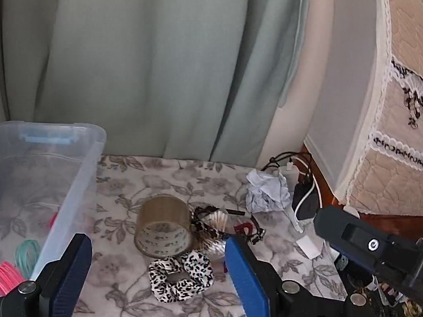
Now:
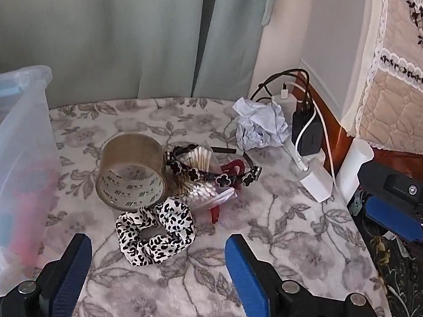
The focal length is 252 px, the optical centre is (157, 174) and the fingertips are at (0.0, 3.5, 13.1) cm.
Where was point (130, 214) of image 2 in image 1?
[162, 261]
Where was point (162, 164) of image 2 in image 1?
[189, 223]
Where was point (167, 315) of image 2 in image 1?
out of view
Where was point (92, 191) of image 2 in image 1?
[125, 238]
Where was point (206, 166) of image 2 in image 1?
[223, 226]
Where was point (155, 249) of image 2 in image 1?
[180, 290]
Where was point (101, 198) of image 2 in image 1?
[136, 247]
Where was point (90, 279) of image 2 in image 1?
[123, 310]
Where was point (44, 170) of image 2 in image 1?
[81, 215]
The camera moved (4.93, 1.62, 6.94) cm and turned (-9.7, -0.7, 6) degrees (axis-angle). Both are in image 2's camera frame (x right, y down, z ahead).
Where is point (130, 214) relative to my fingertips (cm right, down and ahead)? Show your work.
Same point in image 1: (162, 261)
Lens distortion: small
Without the rotation = (162, 261) rotated by (9.7, 0.7, -6) degrees = (171, 214)
Disparity in x = 171 - 130 = 41 px
Pixels from centre = 171 - 157 = 14 px
Depth = (focal length * move right - pixels from centre * move ahead) / disparity = (252 * 4.93 - 14 * 6.94) / 41 = (1242.36 - 97.16) / 41 = 1145.2 / 41 = 27.9 cm
Right of the camera = (x - centre x) * depth / focal length = (130 - 157) * 27.9 / 252 = -3.0 cm
Down from the camera = (y - centre y) * depth / focal length = (214 - 174) * 27.9 / 252 = 4.4 cm
Offset = (right, down, depth) - fingertips = (-3.0, 4.4, 27.9) - (0.0, 3.5, 13.1) = (-3.0, 0.9, 14.8) cm
Would closing now pinch that exact spot? no
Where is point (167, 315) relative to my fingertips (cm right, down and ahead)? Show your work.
Same point in image 1: out of view, so can't triangulate
Depth by eye ≈ 22.3 cm
Right of the camera ≈ 1.0 cm
Down from the camera ≈ 14.2 cm
Offset = (right, down, depth) - fingertips = (1.0, 14.2, 22.3) - (0.0, 3.5, 13.1) = (1.0, 10.7, 9.2) cm
Would closing now pinch that exact spot? no
